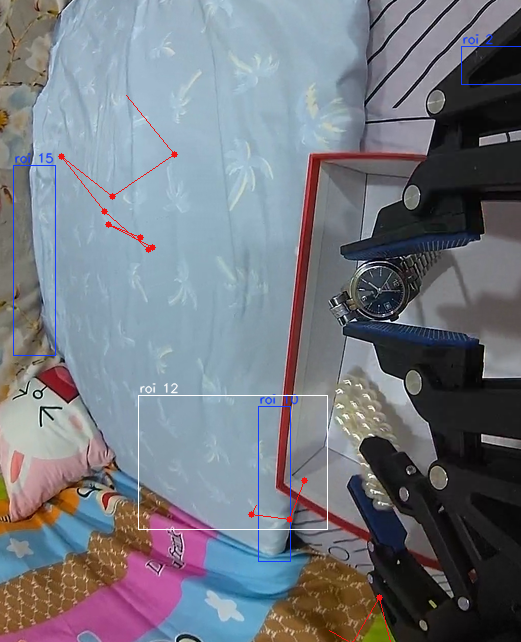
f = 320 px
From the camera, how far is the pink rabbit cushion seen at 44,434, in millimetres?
Around 592mm

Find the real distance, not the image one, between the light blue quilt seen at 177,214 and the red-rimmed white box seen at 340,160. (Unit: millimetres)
Around 172mm

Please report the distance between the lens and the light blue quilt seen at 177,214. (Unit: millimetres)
Around 262mm

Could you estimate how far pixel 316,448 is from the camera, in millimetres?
Around 248mm

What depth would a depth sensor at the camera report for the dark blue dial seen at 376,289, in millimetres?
Around 109mm

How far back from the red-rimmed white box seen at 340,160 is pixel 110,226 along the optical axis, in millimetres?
Around 234mm

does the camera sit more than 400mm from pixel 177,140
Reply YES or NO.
NO

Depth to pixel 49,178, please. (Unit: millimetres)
Around 552mm

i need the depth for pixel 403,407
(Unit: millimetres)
Around 201mm

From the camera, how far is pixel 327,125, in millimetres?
Around 151mm

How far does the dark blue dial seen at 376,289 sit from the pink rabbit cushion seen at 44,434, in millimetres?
Around 792mm

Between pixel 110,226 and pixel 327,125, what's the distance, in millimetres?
Around 316mm

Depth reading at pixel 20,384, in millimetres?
Around 699mm

